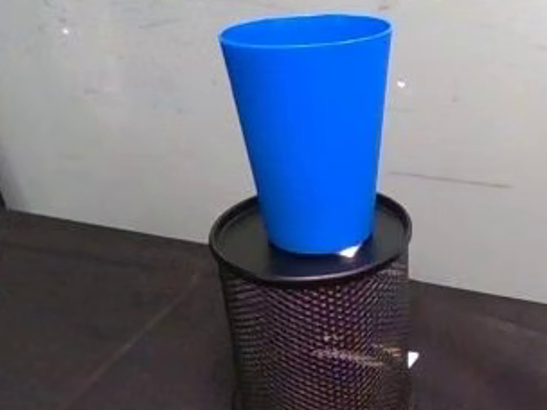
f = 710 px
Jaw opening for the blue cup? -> 2.0 inches.
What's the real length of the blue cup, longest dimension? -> 3.8 inches.
